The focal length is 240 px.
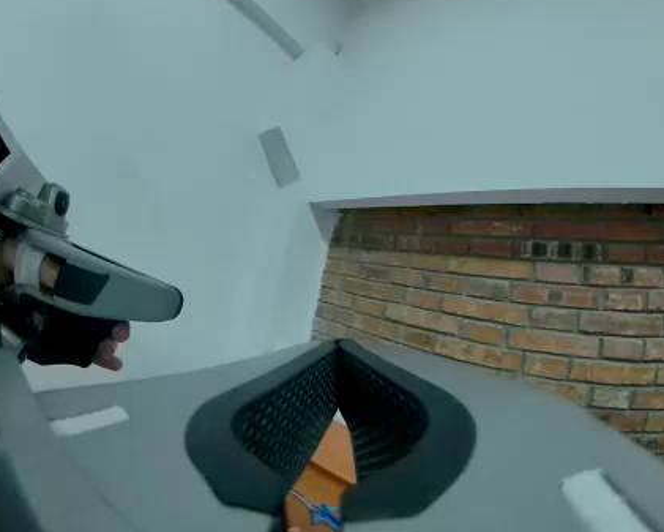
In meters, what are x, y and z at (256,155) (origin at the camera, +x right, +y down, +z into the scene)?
(-0.301, -0.422, 0.839)

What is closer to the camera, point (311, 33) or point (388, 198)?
point (388, 198)

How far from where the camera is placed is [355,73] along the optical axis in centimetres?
87.0

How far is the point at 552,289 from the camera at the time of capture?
1.549 feet

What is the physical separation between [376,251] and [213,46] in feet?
3.344

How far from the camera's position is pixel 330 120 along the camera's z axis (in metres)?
0.898

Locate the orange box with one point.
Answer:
(332, 460)

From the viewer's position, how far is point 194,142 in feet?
2.223

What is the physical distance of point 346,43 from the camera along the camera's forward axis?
98.7 centimetres

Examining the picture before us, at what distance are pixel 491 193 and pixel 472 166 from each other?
8.6 centimetres

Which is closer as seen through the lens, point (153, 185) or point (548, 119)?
point (548, 119)

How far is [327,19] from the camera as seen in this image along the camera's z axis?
2.892 ft

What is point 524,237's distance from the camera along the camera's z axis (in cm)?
53.3

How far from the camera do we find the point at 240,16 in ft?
2.146

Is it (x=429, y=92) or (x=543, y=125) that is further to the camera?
(x=429, y=92)

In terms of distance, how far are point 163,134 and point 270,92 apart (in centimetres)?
48.8

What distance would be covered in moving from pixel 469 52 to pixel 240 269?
1132mm

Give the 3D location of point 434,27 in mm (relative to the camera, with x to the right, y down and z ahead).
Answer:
(428, -978, 636)
